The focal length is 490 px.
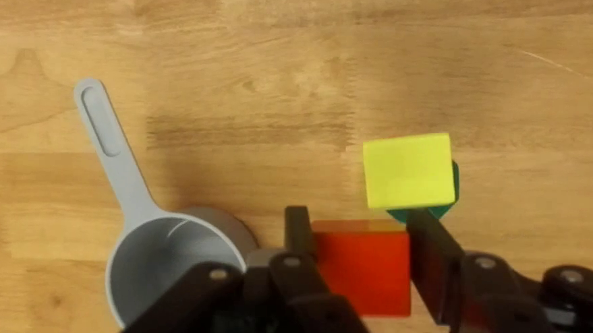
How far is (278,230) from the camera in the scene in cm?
32.1

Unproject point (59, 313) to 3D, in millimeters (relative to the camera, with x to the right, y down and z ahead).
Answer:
(-173, 107, 348)

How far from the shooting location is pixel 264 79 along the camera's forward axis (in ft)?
1.02

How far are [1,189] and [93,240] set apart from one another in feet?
0.26

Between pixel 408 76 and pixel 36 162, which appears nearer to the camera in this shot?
pixel 408 76

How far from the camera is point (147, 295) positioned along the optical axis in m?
0.30

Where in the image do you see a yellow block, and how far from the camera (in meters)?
[407,172], 0.201 meters

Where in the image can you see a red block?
(367, 279)

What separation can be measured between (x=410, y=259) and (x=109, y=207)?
23.9 cm

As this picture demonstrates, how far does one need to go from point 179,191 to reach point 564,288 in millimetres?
252

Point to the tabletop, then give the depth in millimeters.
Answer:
[251,73], 313 millimeters

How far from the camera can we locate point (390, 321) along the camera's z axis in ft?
1.05

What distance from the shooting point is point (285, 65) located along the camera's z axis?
310mm

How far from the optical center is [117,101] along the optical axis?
0.33m

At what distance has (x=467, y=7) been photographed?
29.4 cm

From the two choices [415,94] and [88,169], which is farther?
[88,169]

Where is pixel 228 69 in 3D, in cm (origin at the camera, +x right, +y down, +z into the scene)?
(-4.4, -6.2, 31.5)

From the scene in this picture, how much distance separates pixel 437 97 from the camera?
0.30 metres

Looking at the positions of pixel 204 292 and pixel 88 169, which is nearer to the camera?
pixel 204 292

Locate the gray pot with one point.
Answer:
(164, 249)

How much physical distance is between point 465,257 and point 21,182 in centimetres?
31.8
